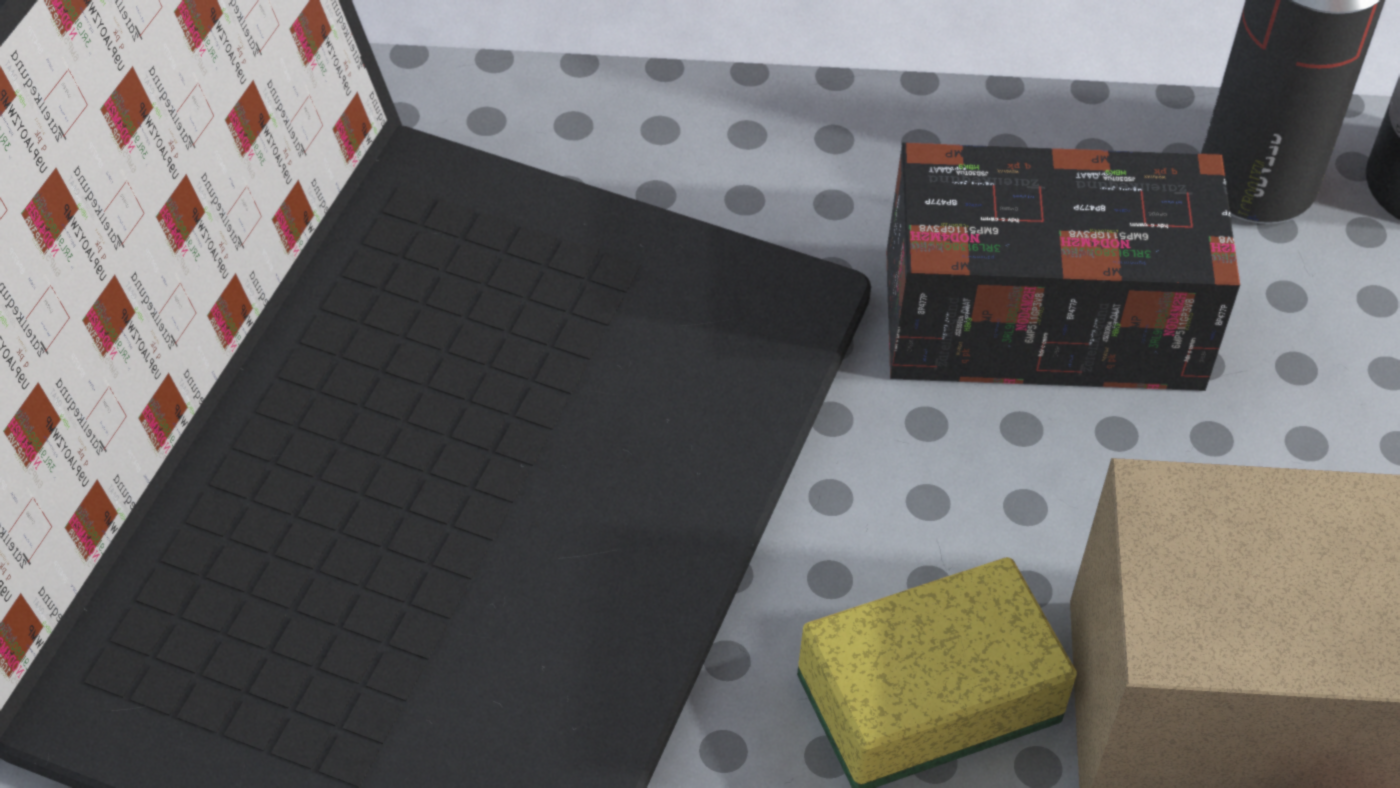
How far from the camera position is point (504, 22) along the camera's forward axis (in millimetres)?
2123

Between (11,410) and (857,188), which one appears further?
(857,188)

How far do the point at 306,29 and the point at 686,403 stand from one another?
0.215 meters

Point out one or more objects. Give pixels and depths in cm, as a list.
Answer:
- laptop (359,422): 96.4 cm

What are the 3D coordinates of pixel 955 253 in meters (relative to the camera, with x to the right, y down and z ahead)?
(0.100, -0.055, 0.952)

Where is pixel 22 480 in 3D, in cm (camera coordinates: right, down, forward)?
(-24.0, 3.1, 86.6)

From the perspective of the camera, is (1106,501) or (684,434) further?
(684,434)

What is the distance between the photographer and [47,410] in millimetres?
873

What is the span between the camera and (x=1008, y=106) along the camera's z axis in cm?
109.7

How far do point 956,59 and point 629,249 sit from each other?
1.141m

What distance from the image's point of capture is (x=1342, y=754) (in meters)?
0.837

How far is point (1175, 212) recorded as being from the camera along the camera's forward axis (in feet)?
3.179

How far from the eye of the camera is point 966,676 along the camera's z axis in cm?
87.7

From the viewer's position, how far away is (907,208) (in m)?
0.966

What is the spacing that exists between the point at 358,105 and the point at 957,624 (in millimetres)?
344

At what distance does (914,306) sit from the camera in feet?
3.160

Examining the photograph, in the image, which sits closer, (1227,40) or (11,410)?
(11,410)

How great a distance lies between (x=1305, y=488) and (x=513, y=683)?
29.3 centimetres
